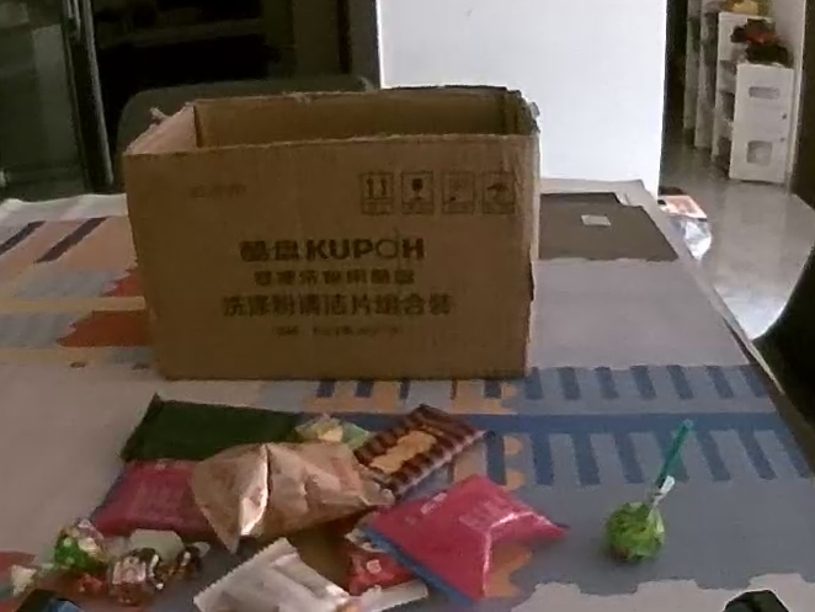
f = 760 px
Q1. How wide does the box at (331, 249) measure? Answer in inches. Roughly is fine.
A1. 9 inches

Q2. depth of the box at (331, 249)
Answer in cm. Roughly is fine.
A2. 41 centimetres

